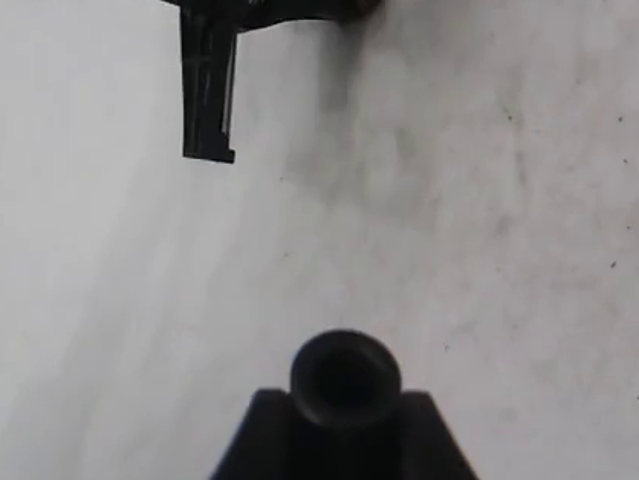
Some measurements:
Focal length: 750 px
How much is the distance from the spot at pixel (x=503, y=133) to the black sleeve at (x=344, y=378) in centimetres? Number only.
21.7
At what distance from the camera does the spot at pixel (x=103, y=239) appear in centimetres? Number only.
44.7
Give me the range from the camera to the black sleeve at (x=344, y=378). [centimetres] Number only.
10.4
